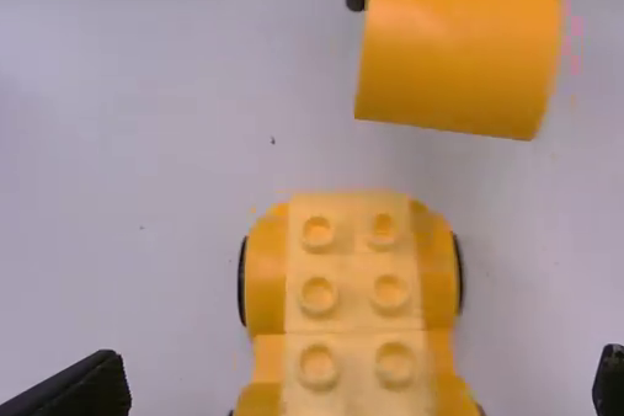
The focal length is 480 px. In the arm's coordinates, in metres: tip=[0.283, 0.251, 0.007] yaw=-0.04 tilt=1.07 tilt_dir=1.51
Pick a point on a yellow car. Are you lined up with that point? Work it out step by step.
Yellow car: at (355, 329)
Spot straight below the gripper: (358, 384)
Offset right in the image ≈ -0.001 m
Offset up in the image ≈ 0.012 m
Image right, in the arm's axes = (cos(yaw), sin(yaw)) = (cos(-0.04), sin(-0.04)) = (0.999, -0.040)
Image up, in the arm's axes = (-sin(yaw), cos(yaw)) = (0.040, 0.999)
Move = offset right * image right + offset up * image up = -0.001 * (0.999, -0.040) + 0.012 * (0.040, 0.999) = (-0.001, 0.012) m
Goal = tip + move = (0.283, 0.251) + (-0.001, 0.012) = (0.282, 0.263) m
Distance to move = sqrt((-0.001)^2 + 0.012^2) = 0.012 m
Lined up (within 0.02 m)? 0.012 < 0.02, so yes
